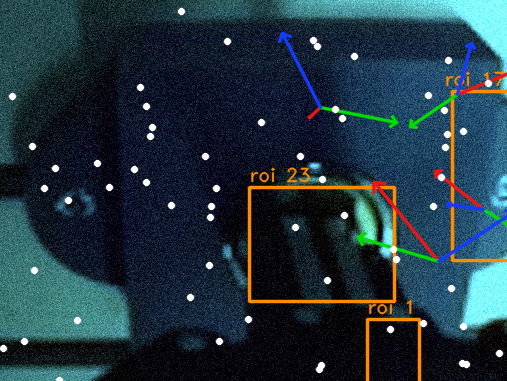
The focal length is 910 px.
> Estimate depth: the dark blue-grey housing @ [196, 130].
17 centimeters
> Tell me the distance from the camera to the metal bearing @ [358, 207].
18 centimeters
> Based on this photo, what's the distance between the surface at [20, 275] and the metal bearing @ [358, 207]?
9 centimeters
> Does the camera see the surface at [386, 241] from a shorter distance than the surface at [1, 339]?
Yes
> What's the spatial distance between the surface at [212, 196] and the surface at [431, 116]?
5 centimeters
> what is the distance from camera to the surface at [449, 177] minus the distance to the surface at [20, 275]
-3 centimeters
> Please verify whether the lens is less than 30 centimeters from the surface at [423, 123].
Yes
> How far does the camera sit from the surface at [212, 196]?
18 centimeters
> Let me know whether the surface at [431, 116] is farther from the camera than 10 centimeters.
Yes
